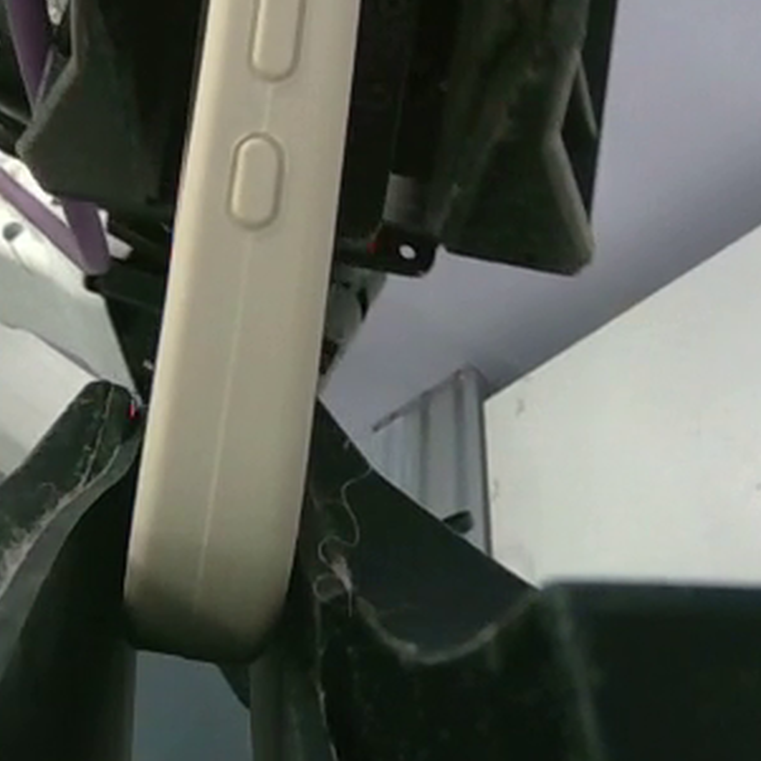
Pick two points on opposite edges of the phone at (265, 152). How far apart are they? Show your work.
Actual span ≈ 1.3 cm
Endpoints: (188, 141), (340, 163)
Span in the image = √((340 - 188)² + (163 - 141)²) = 154 px
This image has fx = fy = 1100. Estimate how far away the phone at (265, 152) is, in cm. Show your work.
Depth = focal length · actual span / span in the image = 1100 · 1.3 / 154 = 9.3 cm
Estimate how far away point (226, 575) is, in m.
0.090
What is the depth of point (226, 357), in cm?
9.2
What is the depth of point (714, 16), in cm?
64.0
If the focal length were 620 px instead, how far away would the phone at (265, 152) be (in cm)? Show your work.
Depth = focal length · actual span / span in the image = 620 · 1.3 / 154 = 5.2 cm
